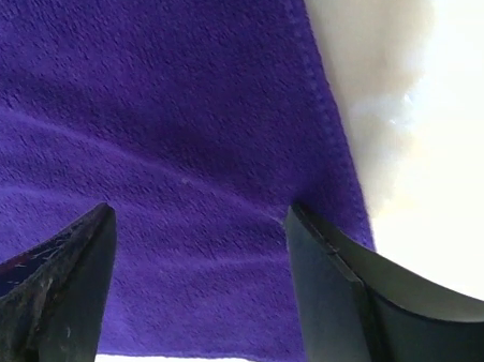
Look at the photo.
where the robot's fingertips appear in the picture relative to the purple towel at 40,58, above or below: below
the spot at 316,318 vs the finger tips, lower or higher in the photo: lower
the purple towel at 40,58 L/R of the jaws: left
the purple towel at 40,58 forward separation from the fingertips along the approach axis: 31 millimetres
